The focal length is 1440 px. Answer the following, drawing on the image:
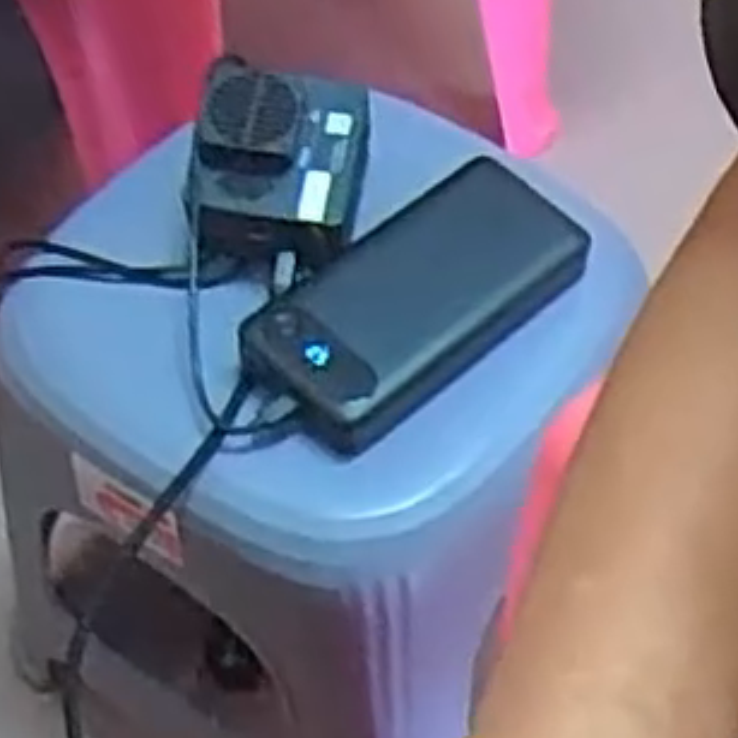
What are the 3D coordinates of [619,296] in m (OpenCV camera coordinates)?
(0.114, -0.033, 0.648)

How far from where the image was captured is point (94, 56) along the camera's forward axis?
945mm

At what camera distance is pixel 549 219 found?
0.663 meters

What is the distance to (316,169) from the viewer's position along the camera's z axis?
2.143 ft

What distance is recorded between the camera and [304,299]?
62.8 centimetres

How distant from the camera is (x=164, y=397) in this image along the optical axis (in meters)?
0.624

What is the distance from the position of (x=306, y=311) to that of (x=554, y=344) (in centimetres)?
11.0

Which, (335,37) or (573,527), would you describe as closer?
(573,527)

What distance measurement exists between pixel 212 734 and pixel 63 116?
417mm

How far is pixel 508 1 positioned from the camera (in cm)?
110.6

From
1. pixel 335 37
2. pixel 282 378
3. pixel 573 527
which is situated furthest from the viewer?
pixel 335 37

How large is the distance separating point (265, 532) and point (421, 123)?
0.248 meters

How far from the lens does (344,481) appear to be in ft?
1.972

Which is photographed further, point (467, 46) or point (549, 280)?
point (467, 46)

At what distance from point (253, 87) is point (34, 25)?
0.294 metres

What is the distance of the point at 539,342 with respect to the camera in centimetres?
63.4

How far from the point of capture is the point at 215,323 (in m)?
0.659

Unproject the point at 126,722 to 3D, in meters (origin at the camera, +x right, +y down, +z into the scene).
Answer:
(-0.133, 0.196, 0.806)

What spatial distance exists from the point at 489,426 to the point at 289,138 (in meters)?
0.158

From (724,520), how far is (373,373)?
0.362 meters

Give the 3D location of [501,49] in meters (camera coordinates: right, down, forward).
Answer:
(0.106, -0.253, 1.148)

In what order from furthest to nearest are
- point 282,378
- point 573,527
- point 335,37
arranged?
point 335,37, point 282,378, point 573,527

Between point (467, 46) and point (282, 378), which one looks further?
point (467, 46)
